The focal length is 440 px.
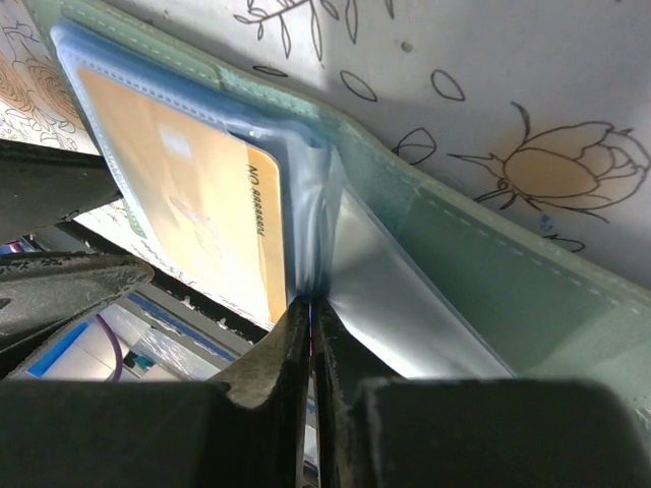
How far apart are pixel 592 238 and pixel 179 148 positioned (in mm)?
86

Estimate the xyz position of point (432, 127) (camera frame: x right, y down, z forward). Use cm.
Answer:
(1.8, -1.9, 7.3)

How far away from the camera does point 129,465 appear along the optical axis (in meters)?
0.029

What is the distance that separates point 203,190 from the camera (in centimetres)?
11.0

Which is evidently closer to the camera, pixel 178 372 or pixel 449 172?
pixel 449 172

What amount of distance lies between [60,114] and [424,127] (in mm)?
135

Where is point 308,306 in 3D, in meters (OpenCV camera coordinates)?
(-0.005, 0.018, 0.130)

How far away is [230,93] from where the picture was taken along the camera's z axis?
0.087m

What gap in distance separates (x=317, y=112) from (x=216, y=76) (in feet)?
0.074

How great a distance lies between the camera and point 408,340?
12.0cm

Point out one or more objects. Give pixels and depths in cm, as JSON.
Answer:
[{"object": "green cover", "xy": [529, 294], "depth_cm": 8.6}, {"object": "top sleeve", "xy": [193, 193], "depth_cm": 11.4}]

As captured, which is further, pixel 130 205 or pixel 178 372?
pixel 178 372

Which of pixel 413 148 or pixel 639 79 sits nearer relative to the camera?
pixel 639 79

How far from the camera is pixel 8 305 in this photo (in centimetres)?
10.7

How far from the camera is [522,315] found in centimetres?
9.1

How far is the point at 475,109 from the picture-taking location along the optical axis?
0.220 feet

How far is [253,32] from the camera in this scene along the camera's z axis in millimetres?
78

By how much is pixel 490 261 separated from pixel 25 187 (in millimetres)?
132
